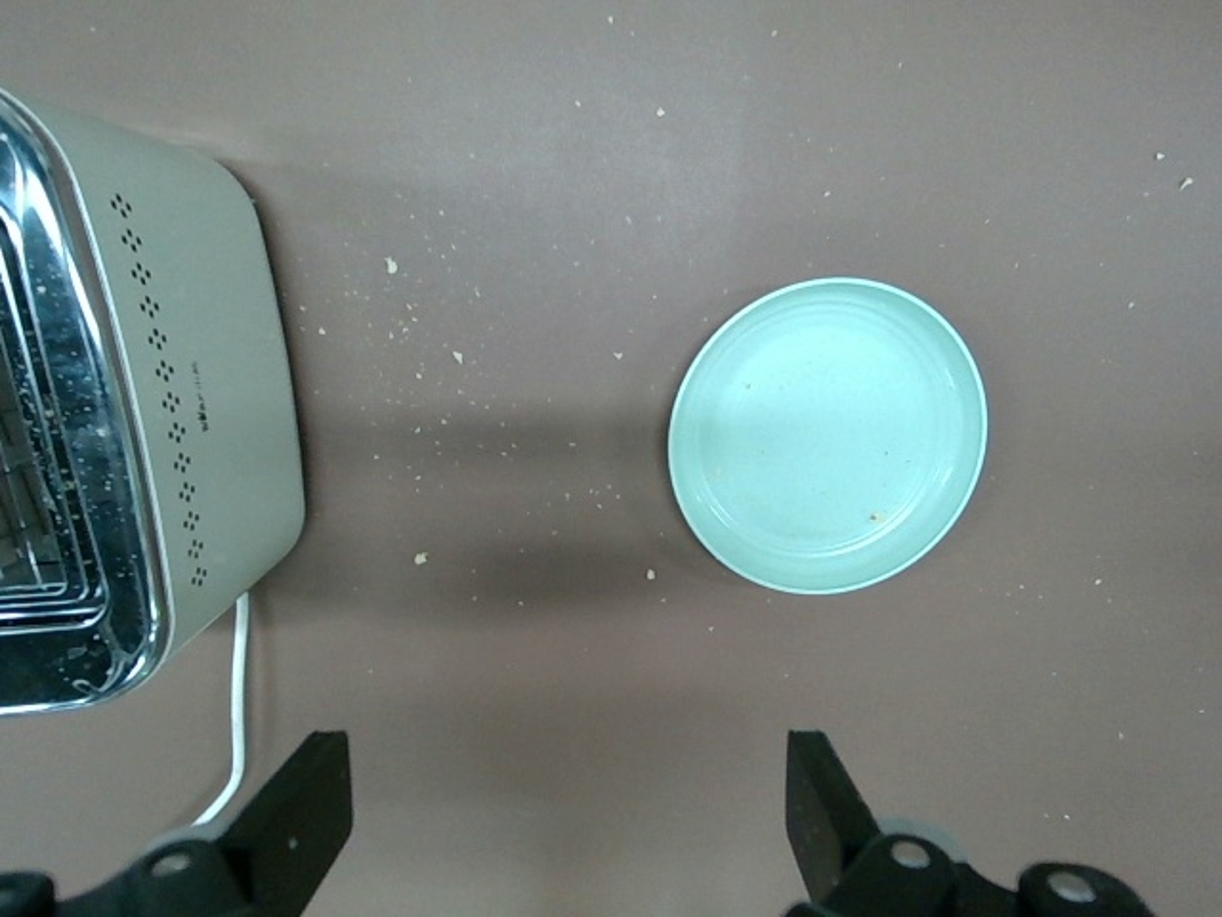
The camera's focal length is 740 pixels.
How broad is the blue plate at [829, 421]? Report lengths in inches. 7.8 in
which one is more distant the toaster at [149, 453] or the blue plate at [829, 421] the blue plate
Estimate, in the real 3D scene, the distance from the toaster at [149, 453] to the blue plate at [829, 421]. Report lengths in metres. 0.368 m
